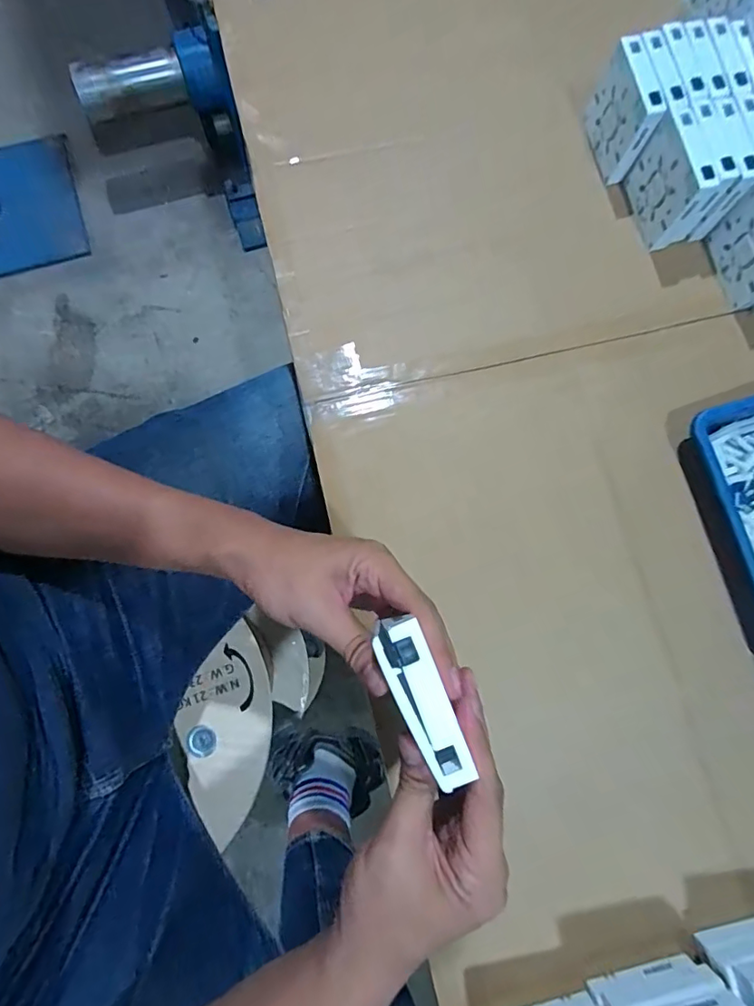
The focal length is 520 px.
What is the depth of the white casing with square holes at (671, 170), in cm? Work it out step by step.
Edges: (690, 108), (649, 250)
Real span ~ 14.3 cm
Span in pixels = sqrt((690 - 649)**2 + (250 - 108)**2) = 148 px
Distance = focal length * real span / span in pixels = 520 * 14.3 / 148 = 50.2 cm
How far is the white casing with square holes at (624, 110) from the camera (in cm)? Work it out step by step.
Edges: (638, 35), (607, 185)
Real span ~ 15.3 cm
Span in pixels = sqrt((638 - 607)**2 + (185 - 35)**2) = 153 px
Distance = focal length * real span / span in pixels = 520 * 15.3 / 153 = 52.0 cm
